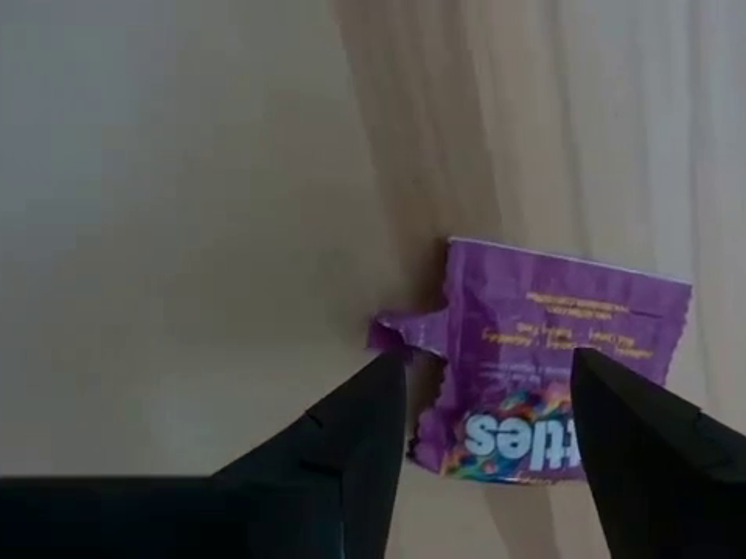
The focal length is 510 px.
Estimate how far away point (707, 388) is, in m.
0.167
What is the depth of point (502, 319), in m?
0.125
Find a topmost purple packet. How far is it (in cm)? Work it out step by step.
Pixel: (540, 303)
Edges: (499, 481), (541, 254)
Size in the image = sqrt((541 - 499)^2 + (481 - 254)^2) = 231 px
Real size: about 5.9 cm
Distance = focal length * real size / size in the image = 510 * 5.9 / 231 = 13.0 cm
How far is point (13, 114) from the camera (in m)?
0.089
